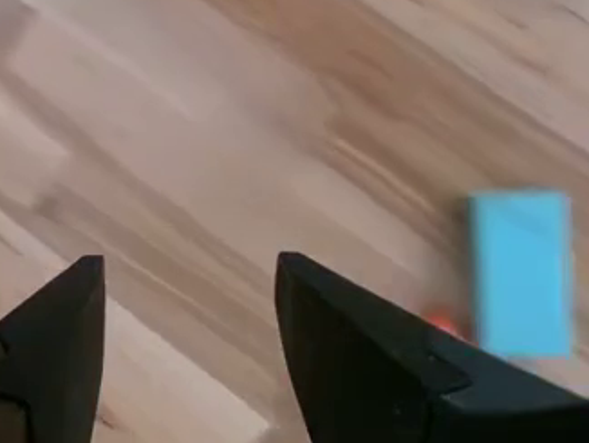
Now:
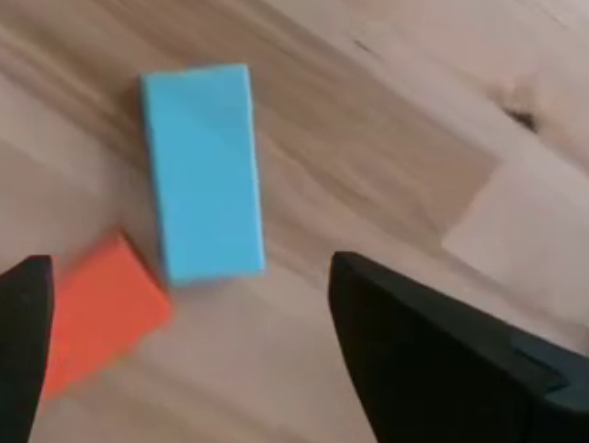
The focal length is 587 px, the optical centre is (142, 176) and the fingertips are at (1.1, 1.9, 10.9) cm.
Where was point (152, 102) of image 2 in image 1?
[481, 216]
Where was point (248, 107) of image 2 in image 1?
[562, 225]
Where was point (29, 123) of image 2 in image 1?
[374, 223]
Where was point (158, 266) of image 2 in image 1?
[469, 340]
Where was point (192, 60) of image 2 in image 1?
[511, 184]
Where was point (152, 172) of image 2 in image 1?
[473, 267]
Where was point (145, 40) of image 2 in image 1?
[473, 167]
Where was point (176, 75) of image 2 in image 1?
[502, 196]
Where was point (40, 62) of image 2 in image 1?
[388, 179]
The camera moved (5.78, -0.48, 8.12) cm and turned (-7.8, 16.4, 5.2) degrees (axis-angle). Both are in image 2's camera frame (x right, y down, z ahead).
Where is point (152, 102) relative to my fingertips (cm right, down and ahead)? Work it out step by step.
In image 1: (481, 216)
Lens distortion: small
With the camera's turn undone = (481, 216) rotated by (7.8, -16.4, -5.2) degrees = (283, 115)
Parallax in x = 283 − 152 = 131 px
Pixels from centre = 283 − 142 = 141 px
Depth = (focal length × move right − pixels from centre × move ahead) ÷ parallax = (587 × 5.78 − 141 × 8.12) ÷ 131 = (3392.86 − 1144.92) ÷ 131 = 2247.94 ÷ 131 = 17.2 cm
Right of the camera = (x − centre x) × depth ÷ focal length = (152 − 142) × 17.2 ÷ 587 = 0.3 cm
Down from the camera = (y − centre y) × depth ÷ focal length = (102 − 176) × 17.2 ÷ 587 = -2.2 cm
From the fingertips = (right, down, depth) − fingertips = (0.3, -2.2, 17.2) − (1.1, 1.9, 10.9) = (-0.8, -4.1, 6.3) cm
Between the fingers? no
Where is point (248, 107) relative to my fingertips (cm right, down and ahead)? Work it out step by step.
In image 1: (562, 225)
Lens distortion: small
With the camera's turn undone = (562, 225) rotated by (7.8, -16.4, -5.2) degrees = (346, 117)
Parallax in x = 346 − 248 = 98 px
Pixels from centre = 346 − 142 = 204 px
Depth = (focal length × move right − pixels from centre × move ahead) ÷ parallax = (587 × 5.78 − 204 × 8.12) ÷ 98 = (3392.86 − 1656.48) ÷ 98 = 1736.38 ÷ 98 = 17.7 cm
Right of the camera = (x − centre x) × depth ÷ focal length = (248 − 142) × 17.7 ÷ 587 = 3.2 cm
Down from the camera = (y − centre y) × depth ÷ focal length = (107 − 176) × 17.7 ÷ 587 = -2.1 cm
From the fingertips = (right, down, depth) − fingertips = (3.2, -2.1, 17.7) − (1.1, 1.9, 10.9) = (2.1, -4.0, 6.8) cm
Between the fingers? no
